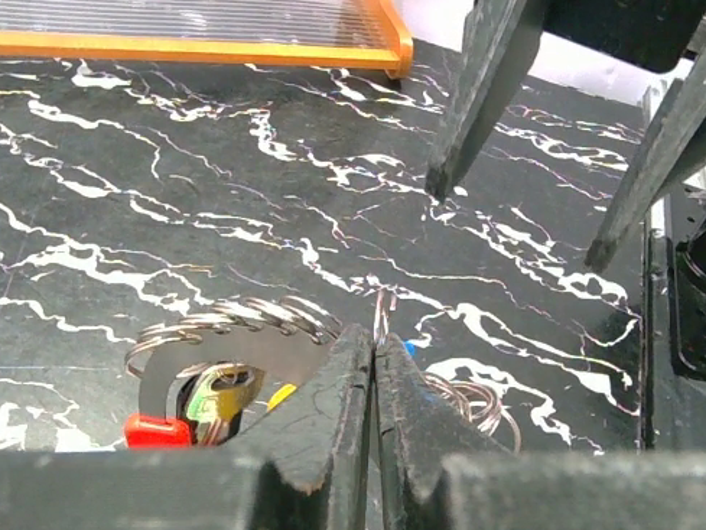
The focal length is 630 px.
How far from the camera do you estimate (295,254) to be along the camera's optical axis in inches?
14.46

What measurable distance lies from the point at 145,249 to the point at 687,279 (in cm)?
33.7

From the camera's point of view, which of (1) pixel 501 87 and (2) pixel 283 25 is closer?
(1) pixel 501 87

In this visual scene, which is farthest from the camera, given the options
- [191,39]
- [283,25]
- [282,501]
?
[283,25]

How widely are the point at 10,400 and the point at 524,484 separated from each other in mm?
294

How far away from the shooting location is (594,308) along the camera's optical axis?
37.3 cm

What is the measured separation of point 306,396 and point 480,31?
0.083 meters

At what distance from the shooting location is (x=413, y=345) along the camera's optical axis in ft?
1.088

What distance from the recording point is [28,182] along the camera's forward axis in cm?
37.6

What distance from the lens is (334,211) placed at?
401mm

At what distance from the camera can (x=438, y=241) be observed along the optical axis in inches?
15.59

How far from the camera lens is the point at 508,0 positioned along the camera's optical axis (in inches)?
5.04

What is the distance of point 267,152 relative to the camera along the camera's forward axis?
0.435m

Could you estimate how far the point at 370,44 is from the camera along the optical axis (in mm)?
543

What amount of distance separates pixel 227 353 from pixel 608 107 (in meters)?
0.518

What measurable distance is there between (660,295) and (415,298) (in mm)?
164

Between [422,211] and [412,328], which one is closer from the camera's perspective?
[412,328]

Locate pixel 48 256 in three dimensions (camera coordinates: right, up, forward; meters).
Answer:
(-0.161, 0.005, 0.337)

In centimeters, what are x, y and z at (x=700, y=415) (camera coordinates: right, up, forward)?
(19.0, -8.2, 32.8)

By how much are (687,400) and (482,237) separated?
0.504ft

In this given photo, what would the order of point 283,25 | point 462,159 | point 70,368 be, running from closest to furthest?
point 462,159 → point 70,368 → point 283,25

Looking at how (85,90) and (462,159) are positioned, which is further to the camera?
(85,90)

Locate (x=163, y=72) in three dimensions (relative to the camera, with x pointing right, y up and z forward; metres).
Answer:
(-0.145, 0.148, 0.488)
